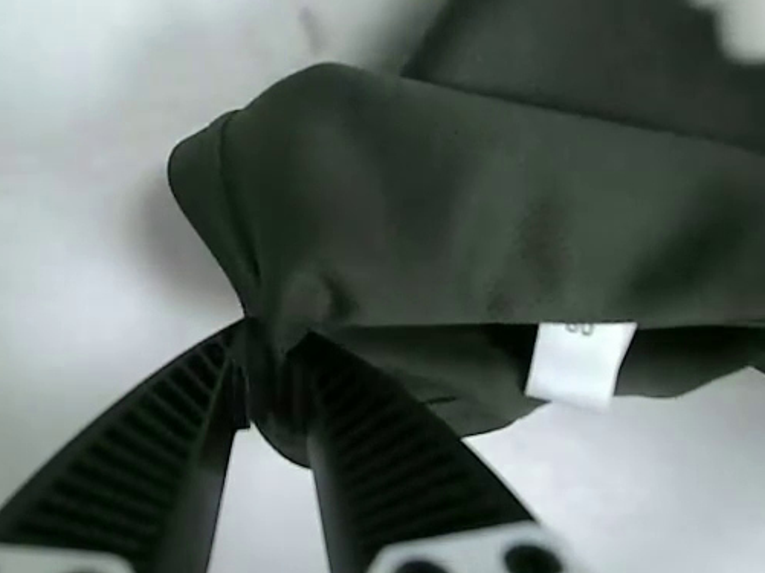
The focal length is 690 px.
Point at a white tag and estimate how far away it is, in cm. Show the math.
Pixel: (577, 362)
Edges: (534, 353), (618, 366)
Span in pixels = √((618 - 534)² + (366 - 353)²) = 85 px
True span ≈ 2.0 cm
Depth = focal length · true span / span in pixels = 690 · 2.0 / 85 = 16.2 cm
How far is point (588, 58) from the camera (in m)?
0.15
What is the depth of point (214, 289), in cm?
18.8
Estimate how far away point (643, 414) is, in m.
0.19
